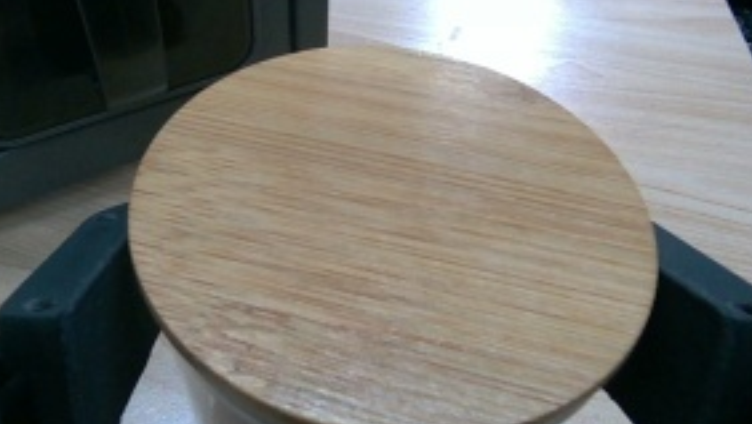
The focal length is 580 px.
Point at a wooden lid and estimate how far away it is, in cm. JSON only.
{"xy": [393, 244], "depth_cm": 6.9}
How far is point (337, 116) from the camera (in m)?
0.09
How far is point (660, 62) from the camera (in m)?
0.25
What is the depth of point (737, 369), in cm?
6.6
